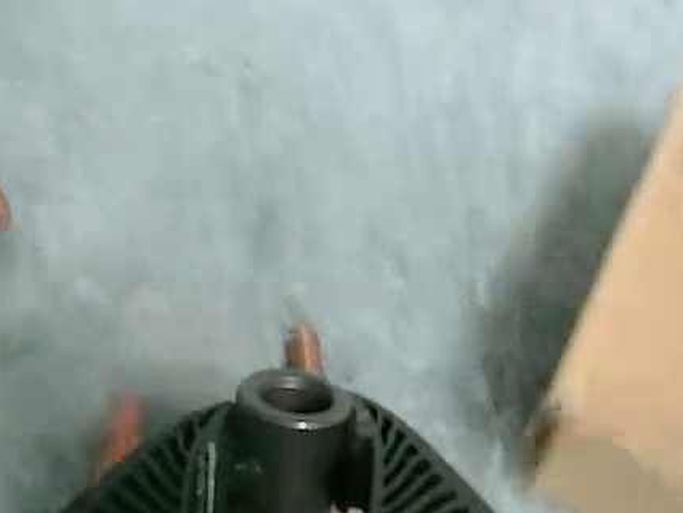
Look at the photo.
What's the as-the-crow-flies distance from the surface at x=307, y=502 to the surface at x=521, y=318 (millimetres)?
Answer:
I'd say 135 mm.
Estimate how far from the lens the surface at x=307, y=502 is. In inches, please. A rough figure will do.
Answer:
Somewhere near 5 in.
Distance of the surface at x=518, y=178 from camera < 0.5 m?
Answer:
yes
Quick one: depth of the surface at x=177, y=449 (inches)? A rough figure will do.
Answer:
Roughly 4 in from the viewpoint.
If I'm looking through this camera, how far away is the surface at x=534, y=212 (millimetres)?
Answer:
Approximately 265 mm.
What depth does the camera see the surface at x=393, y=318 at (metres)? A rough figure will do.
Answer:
0.23 m.
